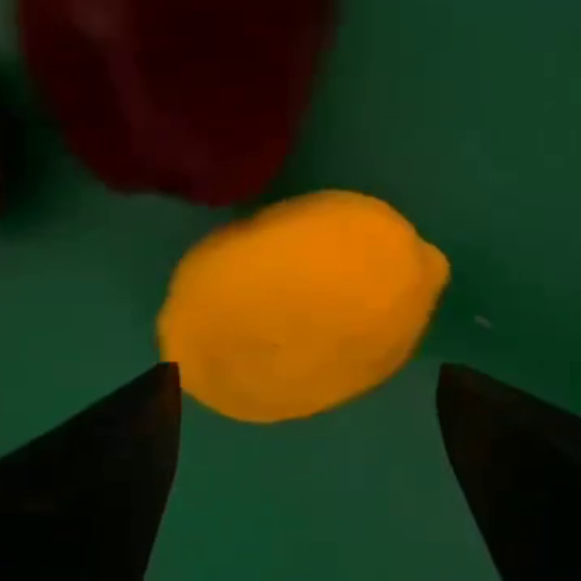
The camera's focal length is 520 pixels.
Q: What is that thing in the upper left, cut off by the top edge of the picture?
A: It is a dark red, rounded object that is only partly in view.
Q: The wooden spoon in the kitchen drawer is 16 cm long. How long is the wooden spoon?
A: The wooden spoon is 16 cm long.
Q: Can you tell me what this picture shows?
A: A yellow-orange lemon lies on a green surface between two dark gripper fingers, with a dark red object partly visible above it.
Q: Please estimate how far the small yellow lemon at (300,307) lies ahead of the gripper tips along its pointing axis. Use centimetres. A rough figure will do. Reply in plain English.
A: Estimated 1 cm.
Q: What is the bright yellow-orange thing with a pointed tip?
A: A lemon
